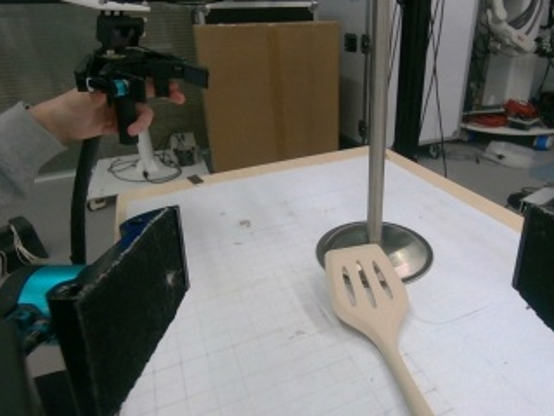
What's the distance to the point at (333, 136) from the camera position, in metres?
2.258
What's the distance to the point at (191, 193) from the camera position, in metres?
0.695
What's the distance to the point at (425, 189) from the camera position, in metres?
0.622
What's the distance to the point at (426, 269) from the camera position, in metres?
0.423
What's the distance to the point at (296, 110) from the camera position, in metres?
2.136
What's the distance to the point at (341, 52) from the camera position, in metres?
2.501
